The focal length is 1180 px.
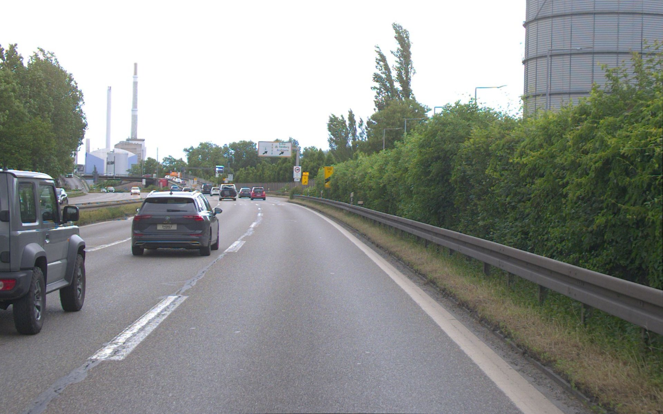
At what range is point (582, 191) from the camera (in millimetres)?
13102

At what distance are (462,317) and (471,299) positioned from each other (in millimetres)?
776

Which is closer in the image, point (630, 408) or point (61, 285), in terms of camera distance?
point (630, 408)

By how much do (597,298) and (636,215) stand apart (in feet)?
4.47

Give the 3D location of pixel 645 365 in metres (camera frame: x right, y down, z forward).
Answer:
(2.37, 1.21, 8.86)

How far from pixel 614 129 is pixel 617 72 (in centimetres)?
147

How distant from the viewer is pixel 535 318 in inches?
486

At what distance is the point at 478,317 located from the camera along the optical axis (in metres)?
14.0

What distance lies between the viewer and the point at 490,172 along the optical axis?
21.8 m

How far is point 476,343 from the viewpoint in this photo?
470 inches

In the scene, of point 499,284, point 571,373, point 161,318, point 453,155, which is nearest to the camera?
point 571,373

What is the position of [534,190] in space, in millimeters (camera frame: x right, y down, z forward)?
(3093, -187, 17871)

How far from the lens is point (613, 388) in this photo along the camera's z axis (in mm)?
8403

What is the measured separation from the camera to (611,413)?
7718 millimetres

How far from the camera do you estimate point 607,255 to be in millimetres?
13006

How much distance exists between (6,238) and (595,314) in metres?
5.42

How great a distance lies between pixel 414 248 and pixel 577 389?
17672mm

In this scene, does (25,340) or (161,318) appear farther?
(161,318)

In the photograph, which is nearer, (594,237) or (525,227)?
(594,237)

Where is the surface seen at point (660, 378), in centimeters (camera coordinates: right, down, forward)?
(231, 122, 826)

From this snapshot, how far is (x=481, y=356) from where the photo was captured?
35.8 feet

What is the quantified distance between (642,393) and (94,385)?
13.5 feet

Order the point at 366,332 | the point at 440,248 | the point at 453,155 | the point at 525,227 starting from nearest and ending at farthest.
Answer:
the point at 366,332 → the point at 525,227 → the point at 440,248 → the point at 453,155
